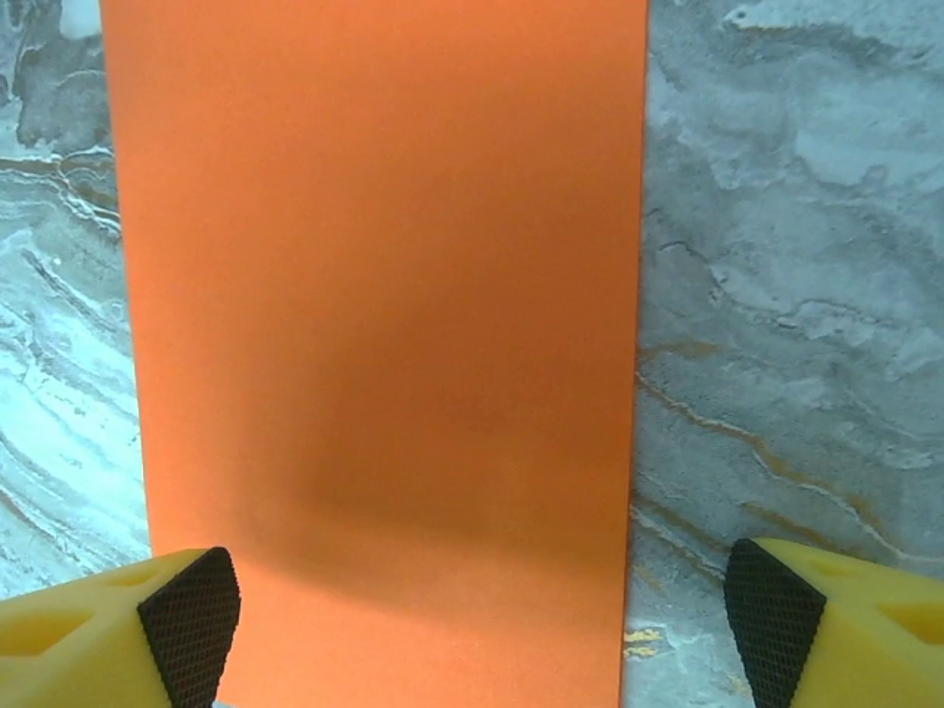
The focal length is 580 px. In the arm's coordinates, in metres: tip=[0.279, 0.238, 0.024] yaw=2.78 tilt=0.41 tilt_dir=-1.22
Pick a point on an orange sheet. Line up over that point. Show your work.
Orange sheet: at (378, 195)
Going straight down, the gripper lands at: (497, 541)
Error right in the image ≈ -0.020 m
Error up in the image ≈ 0.062 m
Image right, in the arm's axes = (cos(yaw), sin(yaw)) = (cos(2.78), sin(2.78)) = (-0.935, 0.354)
Image up, in the arm's axes = (-sin(yaw), cos(yaw)) = (-0.354, -0.935)
Move = error right · image right + error up · image up = -0.020 · (-0.935, 0.354) + 0.062 · (-0.354, -0.935) = (-0.003, -0.065) m
Goal = tip + move = (0.279, 0.238) + (-0.003, -0.065) = (0.276, 0.173) m
Length of the move = √((-0.003)² + (-0.065)²) = 0.065 m
Lined up to begin with (within 0.02 m)? 0.065 ≥ 0.02, so no
